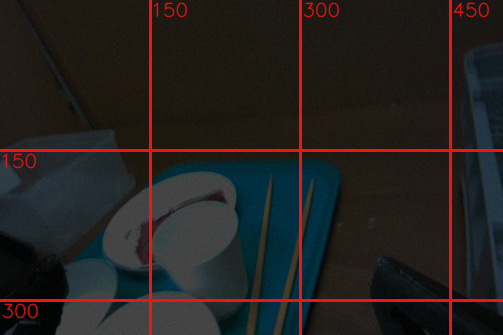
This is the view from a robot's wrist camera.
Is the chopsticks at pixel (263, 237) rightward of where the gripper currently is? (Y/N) Y
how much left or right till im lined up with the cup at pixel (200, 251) My estimate is 1.6 centimeters left.
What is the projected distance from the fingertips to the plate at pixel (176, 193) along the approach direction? Estimated 34.7 centimeters.
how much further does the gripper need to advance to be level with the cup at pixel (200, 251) That'd be 14.2 centimeters.
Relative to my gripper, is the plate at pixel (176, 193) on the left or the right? Looks like left.
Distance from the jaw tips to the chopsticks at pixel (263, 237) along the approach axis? Around 21.5 centimeters to go.
